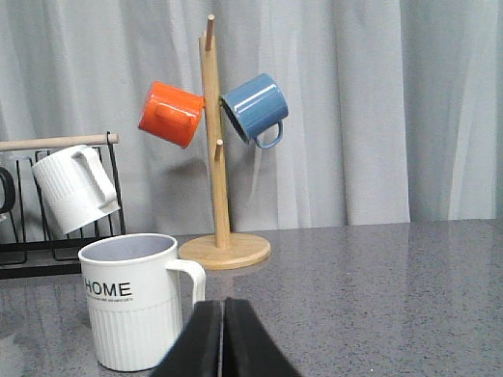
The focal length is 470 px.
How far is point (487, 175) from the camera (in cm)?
72.9
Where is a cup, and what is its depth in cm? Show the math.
Location: (134, 300)
Endpoints: (89, 310), (205, 290)
Size in the image = sqrt((205 - 89)^2 + (310 - 290)^2) = 118 px
Physical size ≈ 9.6 cm
Distance = focal length * physical size / size in the image = 470 * 9.6 / 118 = 38.2 cm
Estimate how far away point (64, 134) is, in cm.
79.3
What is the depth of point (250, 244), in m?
0.679
